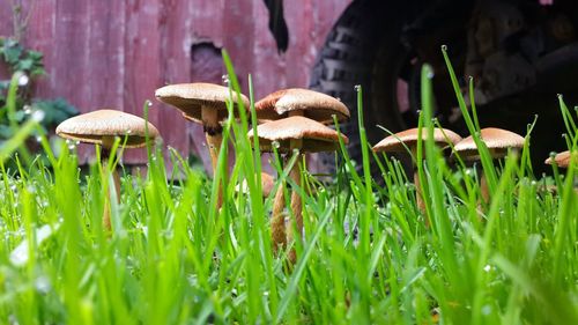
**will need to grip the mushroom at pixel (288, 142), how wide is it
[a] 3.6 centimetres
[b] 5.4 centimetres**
a

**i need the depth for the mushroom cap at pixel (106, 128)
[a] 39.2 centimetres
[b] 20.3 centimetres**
a

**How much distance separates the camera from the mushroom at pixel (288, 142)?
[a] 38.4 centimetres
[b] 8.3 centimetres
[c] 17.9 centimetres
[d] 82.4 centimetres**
a

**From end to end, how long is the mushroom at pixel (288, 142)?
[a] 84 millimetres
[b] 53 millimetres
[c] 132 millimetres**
b

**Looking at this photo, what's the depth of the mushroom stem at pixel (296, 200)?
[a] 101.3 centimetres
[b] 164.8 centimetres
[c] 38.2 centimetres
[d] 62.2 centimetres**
c

